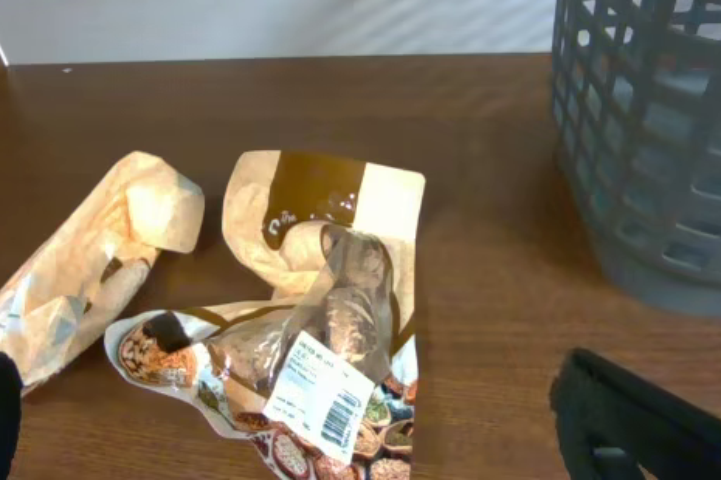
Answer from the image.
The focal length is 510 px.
| left or right from the jaws to the foil packet seen at (47,316) | Left |
| remaining stroke from the jaw tips to the foil packet seen at (47,316) | 12.4cm |
| the brown-and-cream pouch seen at (292,366) side-to-side offset from the jaws | 0.5cm to the left |
| depth to the brown-and-cream pouch seen at (292,366) | 21.9cm |
